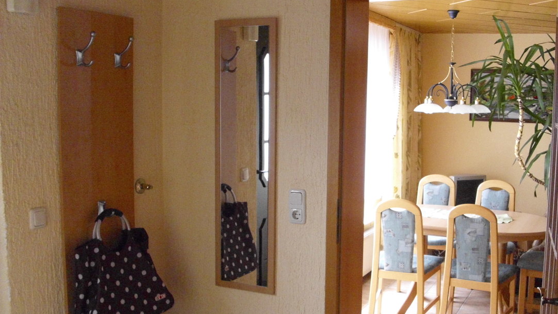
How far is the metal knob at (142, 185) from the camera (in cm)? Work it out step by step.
Edge pixels: (134, 185), (152, 185)
True span ≈ 8.3 cm
Span in the image = 152 − 134 = 18 px
Focal length ≈ 630 px
Depth = focal length × true span / span in the image = 630 × 8.3 / 18 = 290.5 cm
